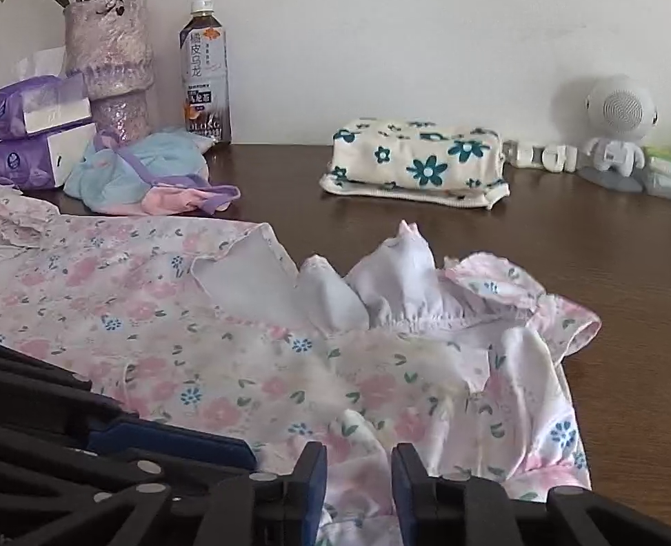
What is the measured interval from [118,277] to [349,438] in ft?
0.707

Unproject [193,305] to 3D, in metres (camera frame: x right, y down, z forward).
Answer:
(-0.083, 0.018, 0.294)

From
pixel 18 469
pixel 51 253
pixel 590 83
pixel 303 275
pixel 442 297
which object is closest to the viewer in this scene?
pixel 18 469

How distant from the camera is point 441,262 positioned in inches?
13.62

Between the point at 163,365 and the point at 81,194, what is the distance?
1.187 feet

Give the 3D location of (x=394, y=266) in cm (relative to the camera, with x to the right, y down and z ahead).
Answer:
(3.0, -0.3, 26.0)

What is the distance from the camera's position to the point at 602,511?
0.240 feet

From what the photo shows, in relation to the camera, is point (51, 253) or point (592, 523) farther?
point (51, 253)

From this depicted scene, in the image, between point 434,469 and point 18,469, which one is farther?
point 434,469

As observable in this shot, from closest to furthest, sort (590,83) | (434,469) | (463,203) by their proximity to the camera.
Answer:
(434,469) → (463,203) → (590,83)

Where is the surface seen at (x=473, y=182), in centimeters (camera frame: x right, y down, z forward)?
(12.0, -8.1, 44.0)

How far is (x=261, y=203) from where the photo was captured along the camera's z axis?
470 mm

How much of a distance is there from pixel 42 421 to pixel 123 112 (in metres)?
0.629

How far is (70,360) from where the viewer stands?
0.231m

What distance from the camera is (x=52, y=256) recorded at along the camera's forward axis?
35.4 cm

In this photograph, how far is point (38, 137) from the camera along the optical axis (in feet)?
1.769

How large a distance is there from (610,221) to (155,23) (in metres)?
0.679

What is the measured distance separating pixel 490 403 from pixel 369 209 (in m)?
0.291

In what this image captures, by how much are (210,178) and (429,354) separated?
401 mm

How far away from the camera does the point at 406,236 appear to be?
0.869 ft

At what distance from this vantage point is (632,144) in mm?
531

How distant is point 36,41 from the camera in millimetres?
772

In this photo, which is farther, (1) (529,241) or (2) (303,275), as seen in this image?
(1) (529,241)
